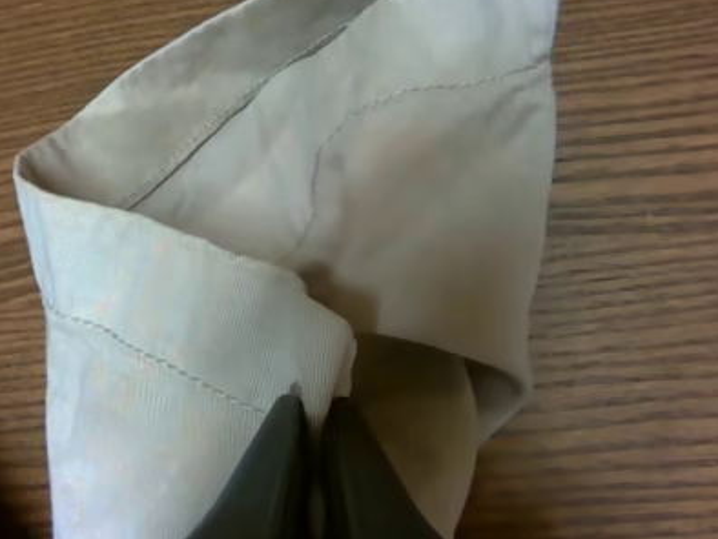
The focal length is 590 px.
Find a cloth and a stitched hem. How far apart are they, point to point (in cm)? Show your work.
Cloth: pixel (285, 195), depth ~ 15.4 cm
Stitched hem: pixel (93, 325), depth ~ 15.0 cm
Gap in the image plane ~ 5.9 cm
Depth gap = 15.4 - 15.0 = 0.4 cm
Total distance = sqrt(gap in the image plane**2 + depth gap**2) = sqrt(5.9**2 + 0.4**2) = 5.9 cm
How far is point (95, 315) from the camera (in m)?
0.15
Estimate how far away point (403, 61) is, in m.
0.15
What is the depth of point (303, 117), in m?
0.16
